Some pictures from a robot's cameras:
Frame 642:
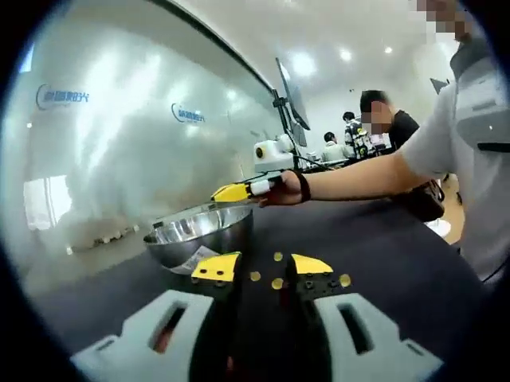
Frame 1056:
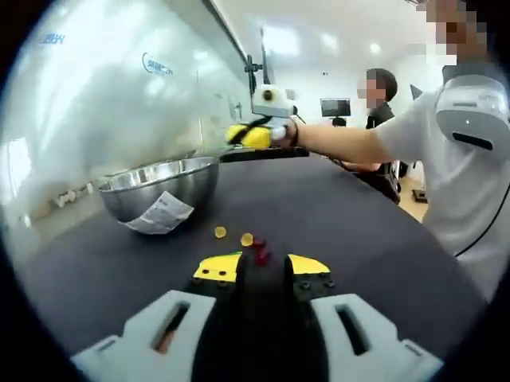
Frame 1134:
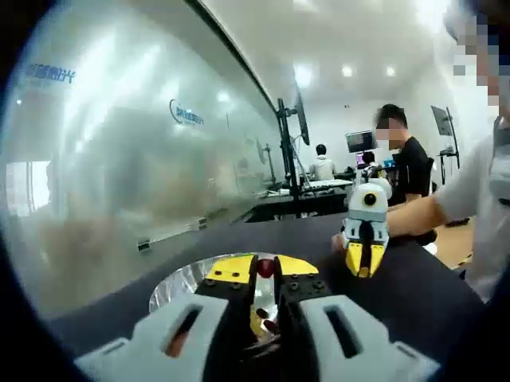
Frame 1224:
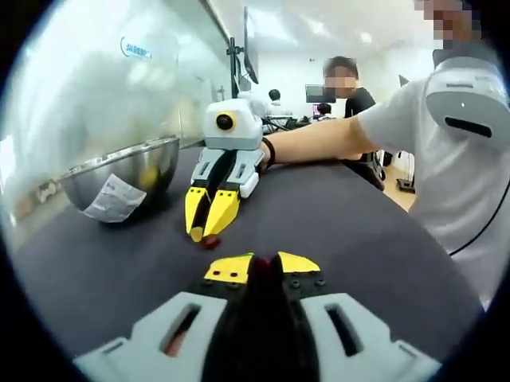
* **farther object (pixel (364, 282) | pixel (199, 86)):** Pixel (199, 86)
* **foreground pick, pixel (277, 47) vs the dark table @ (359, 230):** The dark table @ (359, 230)
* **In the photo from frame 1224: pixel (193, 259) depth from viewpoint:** 0.13 meters
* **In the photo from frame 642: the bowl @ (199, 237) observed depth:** 0.19 meters
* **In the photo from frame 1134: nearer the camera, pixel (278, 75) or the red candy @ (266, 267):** The red candy @ (266, 267)
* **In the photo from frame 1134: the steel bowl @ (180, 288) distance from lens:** 0.19 meters
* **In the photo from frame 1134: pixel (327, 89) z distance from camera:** 2.80 meters
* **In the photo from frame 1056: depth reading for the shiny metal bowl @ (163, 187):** 0.15 meters
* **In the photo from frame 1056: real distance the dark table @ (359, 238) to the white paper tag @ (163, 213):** 0.23 meters
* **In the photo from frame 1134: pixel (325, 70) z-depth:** 2.13 meters
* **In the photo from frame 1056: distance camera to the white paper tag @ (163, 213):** 0.16 meters
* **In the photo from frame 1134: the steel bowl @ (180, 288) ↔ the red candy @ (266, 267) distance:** 0.16 meters
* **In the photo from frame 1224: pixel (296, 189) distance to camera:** 0.25 meters
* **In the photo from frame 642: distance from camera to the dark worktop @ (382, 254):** 0.17 meters
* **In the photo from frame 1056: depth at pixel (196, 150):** 1.09 meters
